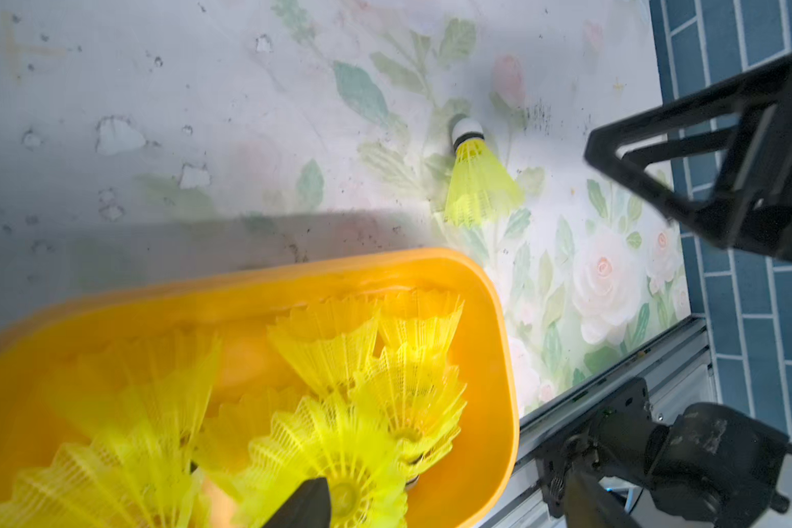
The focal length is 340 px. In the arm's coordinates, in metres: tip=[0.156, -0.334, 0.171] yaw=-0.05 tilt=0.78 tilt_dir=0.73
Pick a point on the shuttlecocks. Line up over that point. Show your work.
Shuttlecocks: pixel (333, 437)
Where the gripper would land: (335, 400)
Offset right in the picture ≈ -0.002 m
Offset up in the picture ≈ -0.016 m
Picture right, in the arm's axes = (cos(yaw), sin(yaw)) = (cos(-0.05), sin(-0.05)) = (0.999, -0.050)
Picture up, in the arm's axes = (-sin(yaw), cos(yaw)) = (0.050, 0.999)
Move = offset right × picture right + offset up × picture up = -0.002 × (0.999, -0.050) + (-0.016) × (0.050, 0.999) = (-0.003, -0.016) m
Target = tip + move = (0.156, -0.334) + (-0.003, -0.016) = (0.153, -0.350) m
Distance to move = √((-0.003)² + (-0.016)²) = 0.016 m
Lined up before moving (within 0.02 m)? 0.016 < 0.02, so yes
